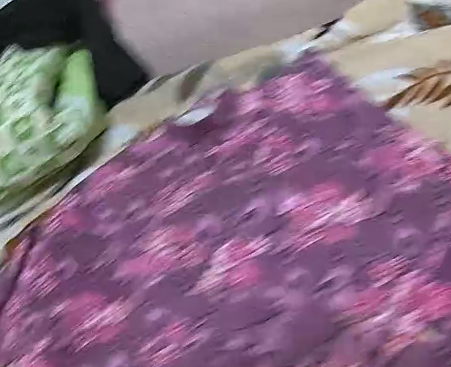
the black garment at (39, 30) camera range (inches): 23.7
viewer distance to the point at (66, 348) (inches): 10.9
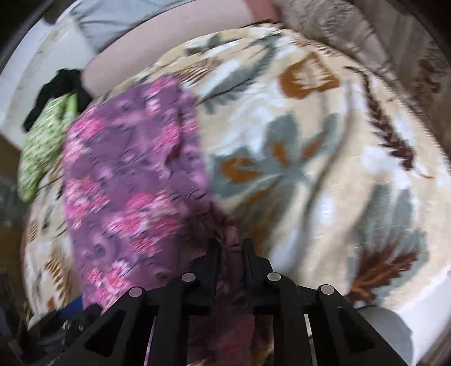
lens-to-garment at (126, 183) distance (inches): 6.1
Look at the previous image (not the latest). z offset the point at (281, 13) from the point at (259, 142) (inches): 4.8
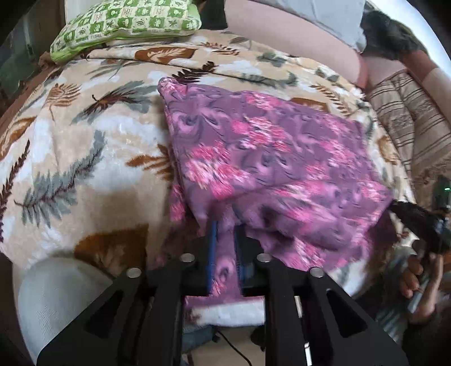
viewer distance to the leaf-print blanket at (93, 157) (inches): 6.6
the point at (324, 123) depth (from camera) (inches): 10.0
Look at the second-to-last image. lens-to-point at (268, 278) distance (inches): 2.9
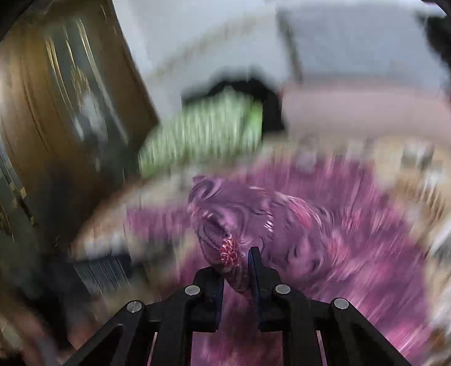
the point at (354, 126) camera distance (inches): 17.4
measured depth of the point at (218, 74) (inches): 35.2
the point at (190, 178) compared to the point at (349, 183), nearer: point at (349, 183)
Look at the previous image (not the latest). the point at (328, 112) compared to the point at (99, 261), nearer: point at (99, 261)
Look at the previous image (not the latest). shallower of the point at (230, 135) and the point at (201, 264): point at (201, 264)
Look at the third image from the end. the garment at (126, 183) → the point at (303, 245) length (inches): 6.6
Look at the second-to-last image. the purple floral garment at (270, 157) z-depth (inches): 7.4
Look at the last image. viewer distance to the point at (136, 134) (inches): 44.5
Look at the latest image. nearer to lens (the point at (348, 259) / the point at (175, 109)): point at (348, 259)
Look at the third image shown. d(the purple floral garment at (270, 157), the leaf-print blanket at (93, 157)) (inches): 8.4
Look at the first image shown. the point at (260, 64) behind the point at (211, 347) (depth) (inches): 10.9
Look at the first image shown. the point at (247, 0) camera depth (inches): 19.8
